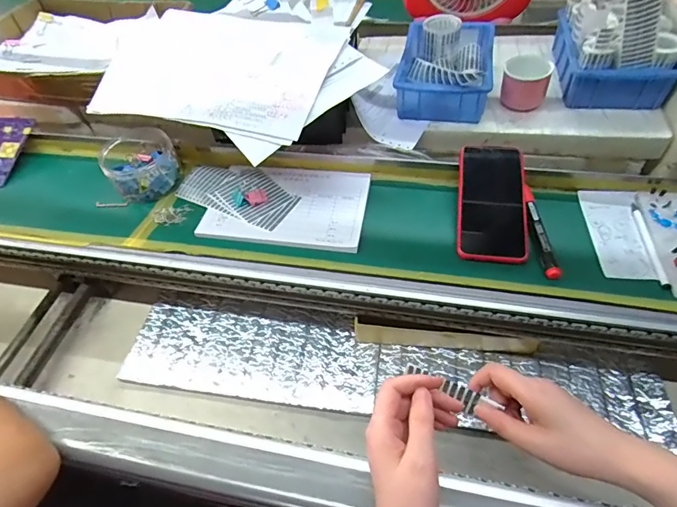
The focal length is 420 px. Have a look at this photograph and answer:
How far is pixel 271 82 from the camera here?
1.720ft

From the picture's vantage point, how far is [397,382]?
33.1 cm

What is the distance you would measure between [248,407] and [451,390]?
247 mm

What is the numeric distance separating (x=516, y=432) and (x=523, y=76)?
46.5 centimetres

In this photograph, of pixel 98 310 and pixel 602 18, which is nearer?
pixel 602 18

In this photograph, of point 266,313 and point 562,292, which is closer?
point 562,292

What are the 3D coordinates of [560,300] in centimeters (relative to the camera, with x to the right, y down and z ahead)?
(23.4, 4.9, 44.9)

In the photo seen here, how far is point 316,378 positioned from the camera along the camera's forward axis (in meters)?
0.518

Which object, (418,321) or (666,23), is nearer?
(418,321)

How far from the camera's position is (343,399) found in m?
0.499

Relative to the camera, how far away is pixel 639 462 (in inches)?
12.22

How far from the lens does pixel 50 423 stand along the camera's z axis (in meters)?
0.390

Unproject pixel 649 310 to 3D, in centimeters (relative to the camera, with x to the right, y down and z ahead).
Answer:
(31.7, 5.8, 43.4)

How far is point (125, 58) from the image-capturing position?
60.2 centimetres

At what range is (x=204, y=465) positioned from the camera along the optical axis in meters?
0.364

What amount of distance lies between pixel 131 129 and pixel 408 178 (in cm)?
49.1

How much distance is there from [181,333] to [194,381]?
2.89 inches

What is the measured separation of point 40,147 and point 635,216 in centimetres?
85.5

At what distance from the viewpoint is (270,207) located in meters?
0.550

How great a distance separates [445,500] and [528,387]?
113 mm

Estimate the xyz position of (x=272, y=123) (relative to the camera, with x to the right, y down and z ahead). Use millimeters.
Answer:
(-78, -154, 494)

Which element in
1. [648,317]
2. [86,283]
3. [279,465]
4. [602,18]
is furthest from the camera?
[86,283]

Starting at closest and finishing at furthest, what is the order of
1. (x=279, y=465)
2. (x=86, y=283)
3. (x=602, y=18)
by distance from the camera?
(x=279, y=465) < (x=602, y=18) < (x=86, y=283)
